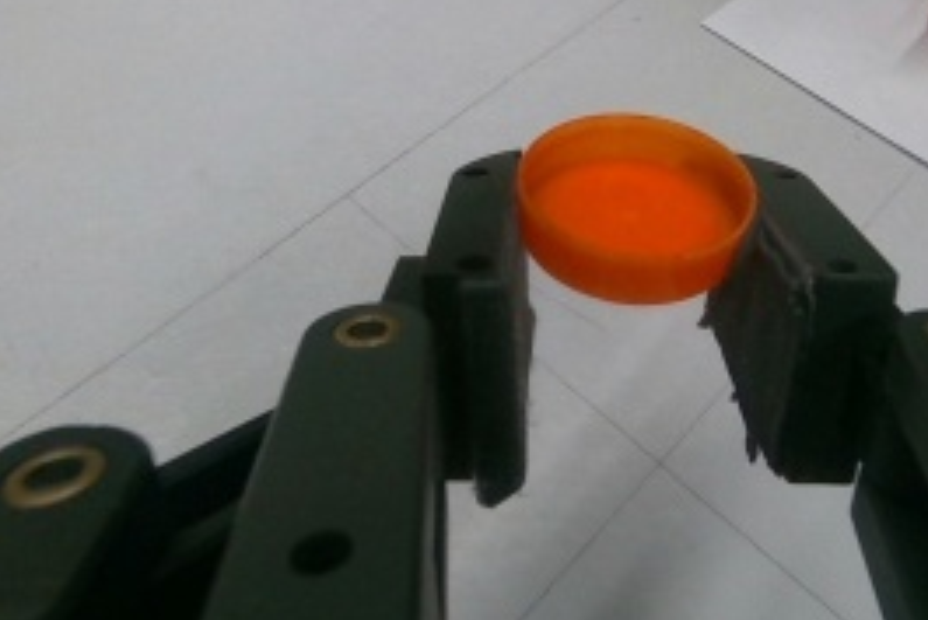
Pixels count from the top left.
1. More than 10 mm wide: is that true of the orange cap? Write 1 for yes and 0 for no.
1
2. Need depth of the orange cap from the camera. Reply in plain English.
The camera is separated from the orange cap by 105 mm.
